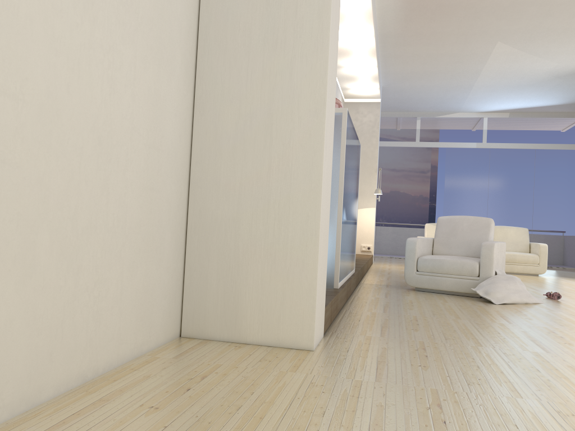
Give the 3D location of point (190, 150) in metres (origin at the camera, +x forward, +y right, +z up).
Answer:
(2.68, -0.52, 0.35)

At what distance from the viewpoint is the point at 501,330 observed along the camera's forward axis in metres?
3.32

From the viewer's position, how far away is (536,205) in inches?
455

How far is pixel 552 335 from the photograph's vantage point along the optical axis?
3.23 metres

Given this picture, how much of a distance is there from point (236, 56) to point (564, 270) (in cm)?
1059

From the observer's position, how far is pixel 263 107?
8.52ft

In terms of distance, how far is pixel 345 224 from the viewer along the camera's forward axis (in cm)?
415

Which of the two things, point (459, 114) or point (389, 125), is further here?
point (389, 125)

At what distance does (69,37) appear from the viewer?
5.45ft

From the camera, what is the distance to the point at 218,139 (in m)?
2.64

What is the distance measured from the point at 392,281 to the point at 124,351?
4679mm

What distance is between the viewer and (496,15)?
6.63 meters

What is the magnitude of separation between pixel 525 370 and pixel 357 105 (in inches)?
319

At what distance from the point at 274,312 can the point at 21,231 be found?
136 cm

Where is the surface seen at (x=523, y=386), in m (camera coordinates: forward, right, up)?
(2.08, 0.99, -0.72)

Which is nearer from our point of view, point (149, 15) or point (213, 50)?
point (149, 15)

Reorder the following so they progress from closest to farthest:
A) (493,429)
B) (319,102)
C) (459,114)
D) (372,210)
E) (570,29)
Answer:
(493,429), (319,102), (570,29), (372,210), (459,114)

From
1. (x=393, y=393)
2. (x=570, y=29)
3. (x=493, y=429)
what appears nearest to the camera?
(x=493, y=429)

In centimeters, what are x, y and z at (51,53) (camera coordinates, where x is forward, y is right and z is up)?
(158, -75, 51)

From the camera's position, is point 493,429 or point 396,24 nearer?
point 493,429

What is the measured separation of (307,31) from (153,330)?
168cm

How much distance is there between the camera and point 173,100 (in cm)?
245

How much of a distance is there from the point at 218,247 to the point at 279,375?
0.82m
